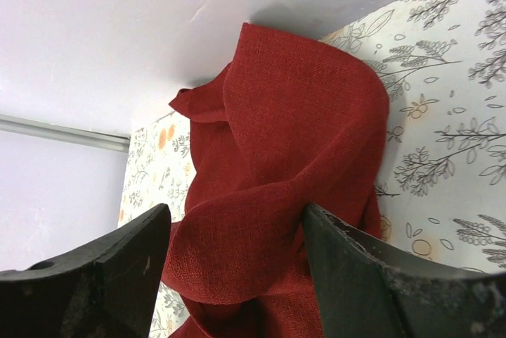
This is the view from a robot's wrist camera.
How far ahead of the fingertips, along the approach axis, is the cloth at (287, 115)? Close to 0.077 m.
Relative to the gripper, how far over to the left or right is the cloth at (287, 115)? Something like 0.034 m right.
